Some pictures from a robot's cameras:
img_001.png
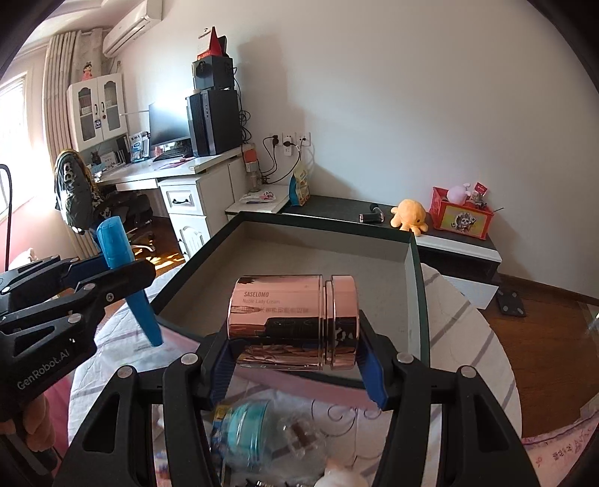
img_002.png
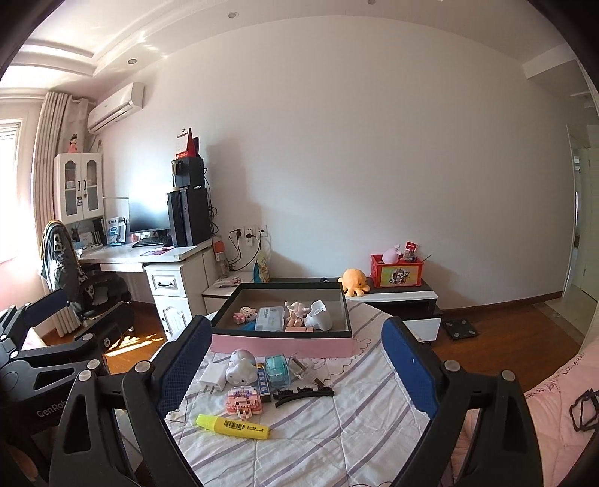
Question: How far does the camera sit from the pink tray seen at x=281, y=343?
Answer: About 0.398 m.

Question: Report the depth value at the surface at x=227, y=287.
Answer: About 1.435 m.

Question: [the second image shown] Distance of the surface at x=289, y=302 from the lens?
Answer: About 0.615 m.

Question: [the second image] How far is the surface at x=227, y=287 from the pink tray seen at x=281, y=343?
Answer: About 1.118 m.

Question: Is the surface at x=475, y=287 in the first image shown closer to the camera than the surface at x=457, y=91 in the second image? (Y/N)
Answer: Y.

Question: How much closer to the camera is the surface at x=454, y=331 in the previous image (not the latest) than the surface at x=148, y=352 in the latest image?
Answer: 1.145 m.

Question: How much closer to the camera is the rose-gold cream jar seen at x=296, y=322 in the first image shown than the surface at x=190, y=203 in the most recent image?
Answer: 1.232 m.

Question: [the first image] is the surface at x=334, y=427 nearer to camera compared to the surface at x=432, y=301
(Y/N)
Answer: Y.

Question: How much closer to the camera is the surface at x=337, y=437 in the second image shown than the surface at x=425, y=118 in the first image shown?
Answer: 0.672 m.

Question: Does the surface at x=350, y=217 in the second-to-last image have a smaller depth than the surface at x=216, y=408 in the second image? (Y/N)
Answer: N.

